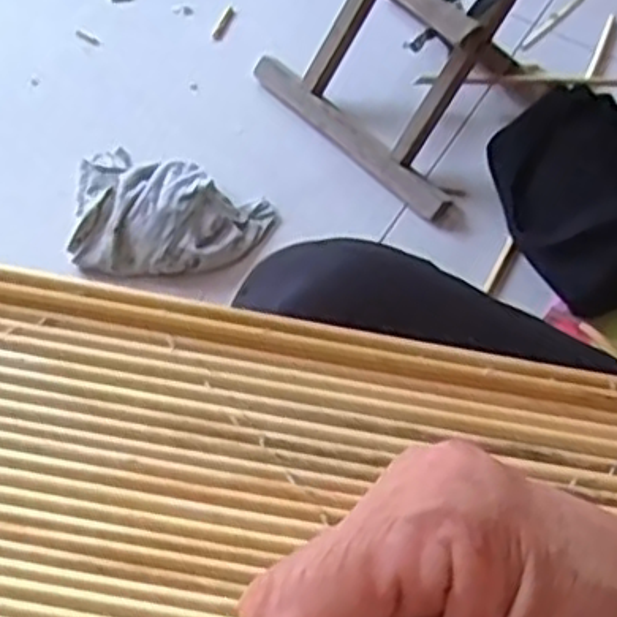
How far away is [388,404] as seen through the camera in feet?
1.14

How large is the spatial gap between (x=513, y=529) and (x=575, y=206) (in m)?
0.67

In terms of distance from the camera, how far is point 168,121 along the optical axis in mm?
997

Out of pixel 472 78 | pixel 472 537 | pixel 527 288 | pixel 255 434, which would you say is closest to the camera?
pixel 472 537

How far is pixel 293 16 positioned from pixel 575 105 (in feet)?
1.20

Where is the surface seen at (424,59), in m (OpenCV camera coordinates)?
(0.123, -0.263, 0.955)

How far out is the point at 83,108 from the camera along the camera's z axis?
1.01 m

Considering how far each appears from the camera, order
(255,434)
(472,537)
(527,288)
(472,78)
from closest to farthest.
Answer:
(472,537) → (255,434) → (527,288) → (472,78)

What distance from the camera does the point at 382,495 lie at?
19.0 cm

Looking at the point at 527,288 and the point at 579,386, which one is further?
the point at 527,288

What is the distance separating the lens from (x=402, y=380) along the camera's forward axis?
1.156 feet

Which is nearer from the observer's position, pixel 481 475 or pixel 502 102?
pixel 481 475

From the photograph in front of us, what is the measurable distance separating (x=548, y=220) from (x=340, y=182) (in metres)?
0.23

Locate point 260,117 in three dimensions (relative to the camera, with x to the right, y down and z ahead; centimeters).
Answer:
(-5.2, -20.6, 99.0)

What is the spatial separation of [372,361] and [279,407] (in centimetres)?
4.0

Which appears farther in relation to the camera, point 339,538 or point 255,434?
point 255,434

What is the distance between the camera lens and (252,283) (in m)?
0.42

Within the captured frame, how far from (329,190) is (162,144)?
0.608ft

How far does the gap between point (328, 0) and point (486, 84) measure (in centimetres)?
19.8

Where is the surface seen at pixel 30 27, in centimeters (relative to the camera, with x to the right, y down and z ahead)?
(-32.6, -33.0, 108.9)

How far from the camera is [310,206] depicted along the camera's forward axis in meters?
0.95

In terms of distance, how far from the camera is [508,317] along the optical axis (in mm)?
426

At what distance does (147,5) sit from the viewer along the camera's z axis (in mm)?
1083
